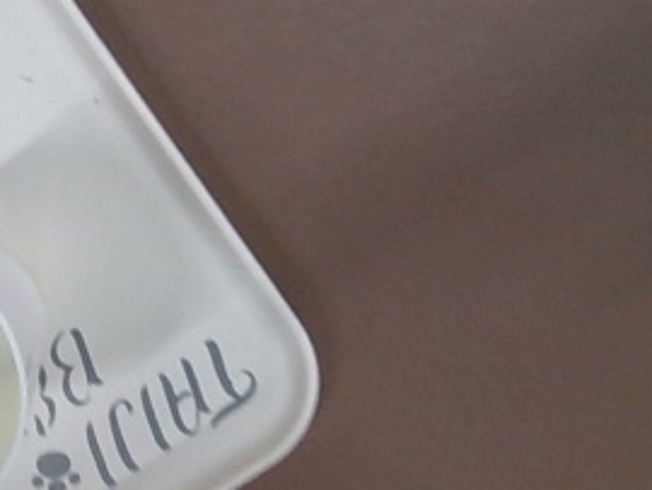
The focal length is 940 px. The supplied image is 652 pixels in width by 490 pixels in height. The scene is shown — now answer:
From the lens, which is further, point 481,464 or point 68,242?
point 481,464

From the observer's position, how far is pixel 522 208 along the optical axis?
0.30 meters

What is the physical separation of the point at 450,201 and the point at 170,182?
0.287 ft

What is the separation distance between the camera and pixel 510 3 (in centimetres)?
29.7

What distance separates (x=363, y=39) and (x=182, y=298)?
3.81 inches

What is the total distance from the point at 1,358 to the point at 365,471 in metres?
0.12

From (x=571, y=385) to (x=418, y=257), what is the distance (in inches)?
2.57

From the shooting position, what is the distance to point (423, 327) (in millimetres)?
307

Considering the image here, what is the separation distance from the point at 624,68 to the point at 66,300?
0.609 ft

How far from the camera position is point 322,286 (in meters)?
0.30

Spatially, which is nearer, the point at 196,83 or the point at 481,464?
the point at 196,83

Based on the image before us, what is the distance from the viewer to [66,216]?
0.943 ft

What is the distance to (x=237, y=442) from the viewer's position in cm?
30.2

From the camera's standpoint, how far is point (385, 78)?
0.970 feet

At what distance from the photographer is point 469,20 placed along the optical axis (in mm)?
296

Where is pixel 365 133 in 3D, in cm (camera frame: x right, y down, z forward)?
(1.1, -3.4, 29.7)

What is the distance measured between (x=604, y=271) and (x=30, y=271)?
0.597 feet

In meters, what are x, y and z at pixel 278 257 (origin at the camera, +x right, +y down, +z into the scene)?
(-0.016, 0.004, 0.299)

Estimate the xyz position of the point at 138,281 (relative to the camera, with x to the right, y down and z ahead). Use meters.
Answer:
(-0.059, 0.011, 0.292)

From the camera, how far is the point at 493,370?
0.31 metres
